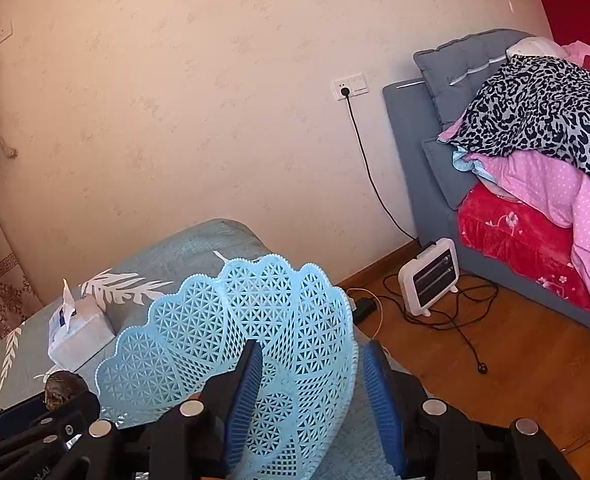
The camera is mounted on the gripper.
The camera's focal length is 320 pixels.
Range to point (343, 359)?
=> 15.3 centimeters
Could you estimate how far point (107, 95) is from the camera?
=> 91.6 centimeters
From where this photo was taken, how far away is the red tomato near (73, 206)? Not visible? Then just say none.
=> none
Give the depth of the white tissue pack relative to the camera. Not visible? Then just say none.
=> 31.3 centimeters
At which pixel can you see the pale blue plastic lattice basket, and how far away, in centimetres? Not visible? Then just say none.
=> (293, 313), 22.4 centimeters
